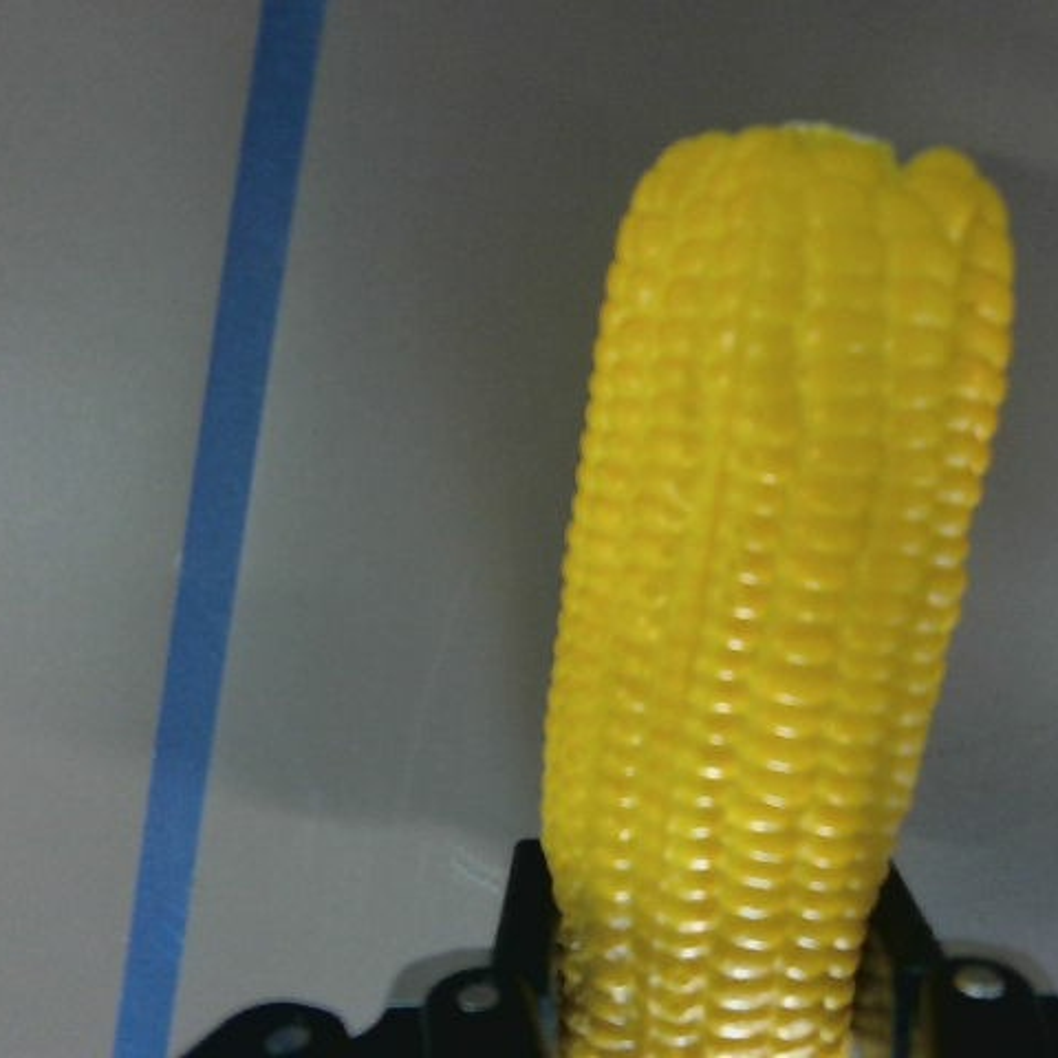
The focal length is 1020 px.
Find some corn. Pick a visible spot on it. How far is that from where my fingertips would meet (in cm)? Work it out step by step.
Where the fingertips would meet: at (693, 898), depth ≈ 16.0 cm
Corn: at (796, 391), depth ≈ 10.9 cm
Ahead = object depth − fingertip depth = 10.9 − 16.0 = -5.1 cm
Right of the fingertips ≈ 0.7 cm
Down from the fingertips ≈ -7.3 cm
Distance = √(ahead² + right² + down²) = √((-5.1)² + 0.7² + (-7.3)²) = 8.9 cm
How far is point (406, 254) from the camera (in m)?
0.160
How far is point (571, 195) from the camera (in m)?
0.157
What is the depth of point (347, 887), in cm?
17.5
